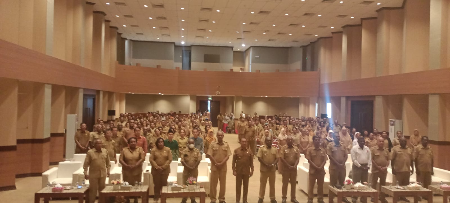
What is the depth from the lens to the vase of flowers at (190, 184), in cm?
679.3
